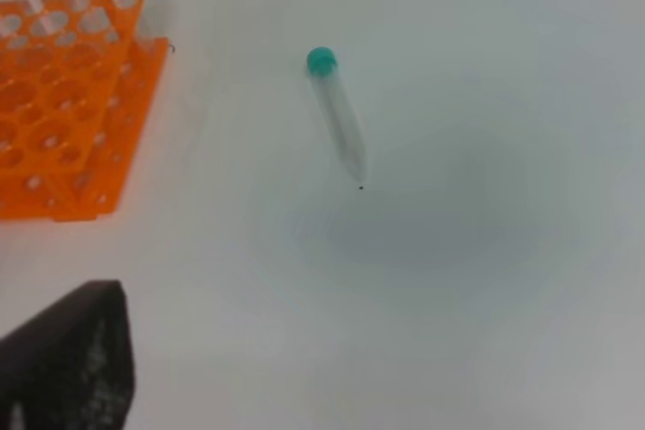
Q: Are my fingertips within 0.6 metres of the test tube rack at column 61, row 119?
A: Yes
